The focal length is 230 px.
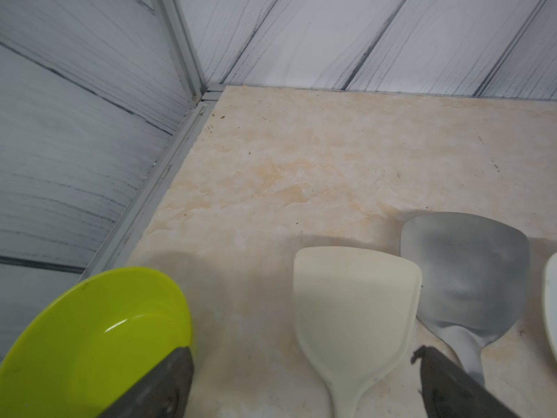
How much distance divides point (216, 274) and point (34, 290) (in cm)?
17.9

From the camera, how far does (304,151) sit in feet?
1.051

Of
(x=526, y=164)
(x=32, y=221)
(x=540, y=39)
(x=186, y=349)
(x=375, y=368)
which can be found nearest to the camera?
(x=186, y=349)

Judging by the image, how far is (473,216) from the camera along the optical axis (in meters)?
0.195

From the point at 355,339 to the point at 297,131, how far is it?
0.272m

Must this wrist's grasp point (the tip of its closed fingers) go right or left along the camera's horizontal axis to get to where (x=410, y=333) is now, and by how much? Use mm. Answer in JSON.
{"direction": "right", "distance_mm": 85}

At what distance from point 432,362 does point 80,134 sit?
378 millimetres

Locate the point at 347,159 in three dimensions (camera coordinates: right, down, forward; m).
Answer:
(0.093, -0.061, 0.304)

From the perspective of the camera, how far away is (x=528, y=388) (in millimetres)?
143

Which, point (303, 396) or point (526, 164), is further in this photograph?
point (526, 164)

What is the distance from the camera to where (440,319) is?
16.4 centimetres

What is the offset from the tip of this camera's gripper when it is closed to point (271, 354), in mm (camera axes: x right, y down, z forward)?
(-13, 49, 83)

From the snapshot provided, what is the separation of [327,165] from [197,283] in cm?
19.8

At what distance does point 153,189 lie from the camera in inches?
12.19

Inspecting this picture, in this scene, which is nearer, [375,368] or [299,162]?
[375,368]

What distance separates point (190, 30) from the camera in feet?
1.315

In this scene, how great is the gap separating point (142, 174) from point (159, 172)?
5.1 cm

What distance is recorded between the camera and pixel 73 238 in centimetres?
27.9

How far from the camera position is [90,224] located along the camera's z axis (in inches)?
11.63

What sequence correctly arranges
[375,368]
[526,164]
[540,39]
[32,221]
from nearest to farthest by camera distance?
[375,368], [32,221], [526,164], [540,39]

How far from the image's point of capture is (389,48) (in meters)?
0.352

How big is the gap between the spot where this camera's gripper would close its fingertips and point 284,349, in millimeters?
96

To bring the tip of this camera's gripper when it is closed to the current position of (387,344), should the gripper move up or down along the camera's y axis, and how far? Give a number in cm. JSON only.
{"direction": "down", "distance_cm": 3.4}

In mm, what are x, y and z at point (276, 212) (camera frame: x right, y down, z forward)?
(0, 5, 262)

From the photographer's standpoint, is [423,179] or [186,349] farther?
[423,179]

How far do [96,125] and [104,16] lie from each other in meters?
0.127

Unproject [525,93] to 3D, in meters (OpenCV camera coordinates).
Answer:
(0.403, -0.177, 0.356)
